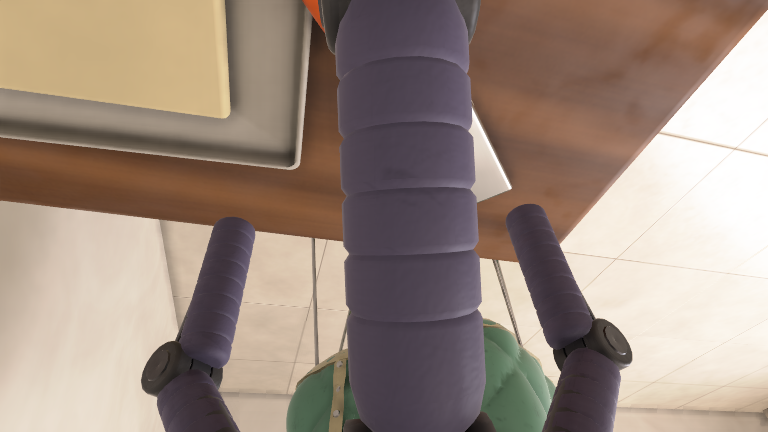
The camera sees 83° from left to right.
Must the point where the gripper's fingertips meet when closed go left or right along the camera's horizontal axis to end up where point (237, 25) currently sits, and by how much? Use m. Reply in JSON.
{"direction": "left", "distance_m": 0.061}

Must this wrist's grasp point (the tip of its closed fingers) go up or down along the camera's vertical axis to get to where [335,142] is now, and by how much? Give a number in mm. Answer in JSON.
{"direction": "up", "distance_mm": 21}

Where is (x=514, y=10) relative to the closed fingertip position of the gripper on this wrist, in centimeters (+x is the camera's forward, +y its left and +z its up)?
(5.7, -5.7, 7.0)

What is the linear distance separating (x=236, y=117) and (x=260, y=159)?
0.081 ft

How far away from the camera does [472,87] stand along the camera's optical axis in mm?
214

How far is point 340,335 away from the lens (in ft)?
6.933

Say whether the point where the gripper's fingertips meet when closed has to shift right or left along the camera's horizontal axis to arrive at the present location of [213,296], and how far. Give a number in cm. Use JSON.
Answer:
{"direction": "left", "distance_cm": 4.7}

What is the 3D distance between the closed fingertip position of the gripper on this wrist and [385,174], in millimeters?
92

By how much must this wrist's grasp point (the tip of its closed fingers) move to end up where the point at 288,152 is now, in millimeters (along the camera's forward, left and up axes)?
(104, 50, 16)

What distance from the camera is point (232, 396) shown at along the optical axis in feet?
8.380

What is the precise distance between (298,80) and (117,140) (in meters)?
0.099

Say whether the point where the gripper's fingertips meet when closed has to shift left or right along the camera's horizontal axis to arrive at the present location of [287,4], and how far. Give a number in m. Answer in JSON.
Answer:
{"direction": "left", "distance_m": 0.038}

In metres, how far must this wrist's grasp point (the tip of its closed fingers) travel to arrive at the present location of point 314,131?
0.108

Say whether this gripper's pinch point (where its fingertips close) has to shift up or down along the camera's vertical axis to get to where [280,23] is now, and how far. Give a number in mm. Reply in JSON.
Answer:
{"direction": "up", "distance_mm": 63}

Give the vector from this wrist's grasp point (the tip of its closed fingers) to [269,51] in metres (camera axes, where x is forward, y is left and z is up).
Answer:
(0.062, 0.050, 0.054)

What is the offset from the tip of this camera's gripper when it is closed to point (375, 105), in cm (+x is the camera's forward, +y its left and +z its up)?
(-9.0, 0.0, -0.8)

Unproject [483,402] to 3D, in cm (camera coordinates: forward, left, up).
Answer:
(46.2, -10.6, -19.9)

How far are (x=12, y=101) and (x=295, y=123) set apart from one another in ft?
0.428

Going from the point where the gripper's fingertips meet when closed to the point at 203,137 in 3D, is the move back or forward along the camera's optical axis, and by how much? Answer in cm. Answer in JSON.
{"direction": "forward", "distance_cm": 9.4}

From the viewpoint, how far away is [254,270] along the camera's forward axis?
1.677 m
